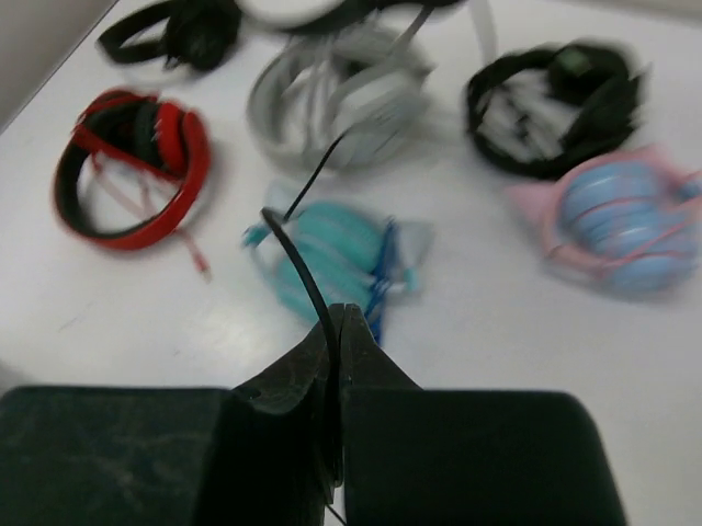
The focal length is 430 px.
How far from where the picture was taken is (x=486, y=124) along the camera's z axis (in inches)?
19.64

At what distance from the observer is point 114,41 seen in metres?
0.579

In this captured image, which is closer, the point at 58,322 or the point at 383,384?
the point at 383,384

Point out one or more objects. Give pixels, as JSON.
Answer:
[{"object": "cable", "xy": [301, 266]}]

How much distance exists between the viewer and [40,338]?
0.448 m

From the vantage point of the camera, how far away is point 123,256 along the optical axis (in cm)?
47.7

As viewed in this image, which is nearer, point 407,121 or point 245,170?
point 407,121

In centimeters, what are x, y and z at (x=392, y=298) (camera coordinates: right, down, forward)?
(3.1, 3.9, 43.0)

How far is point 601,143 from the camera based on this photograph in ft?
1.406

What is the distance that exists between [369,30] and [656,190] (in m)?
0.318

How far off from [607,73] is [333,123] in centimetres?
28.6

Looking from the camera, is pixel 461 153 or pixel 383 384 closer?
pixel 383 384

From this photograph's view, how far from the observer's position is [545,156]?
1.539ft

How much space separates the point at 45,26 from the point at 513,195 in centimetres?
70.6

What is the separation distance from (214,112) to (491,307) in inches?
16.32

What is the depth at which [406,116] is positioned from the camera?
0.437m

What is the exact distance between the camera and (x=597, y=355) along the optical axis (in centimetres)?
39.1

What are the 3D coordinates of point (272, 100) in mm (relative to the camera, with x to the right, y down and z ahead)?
(-104, -190, 509)
